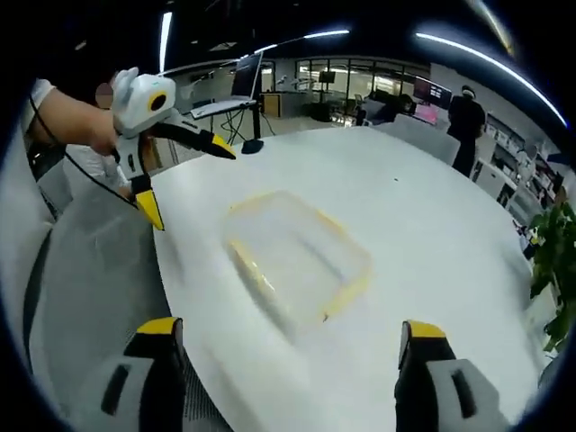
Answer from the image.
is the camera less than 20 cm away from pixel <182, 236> no
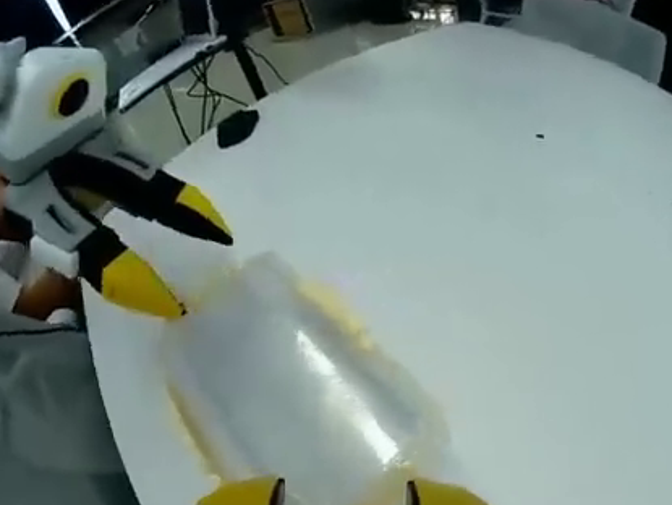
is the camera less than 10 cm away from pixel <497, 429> no
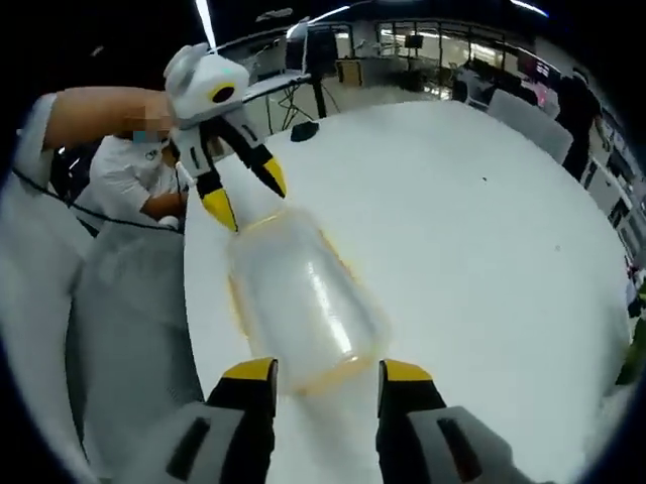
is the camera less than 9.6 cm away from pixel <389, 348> no
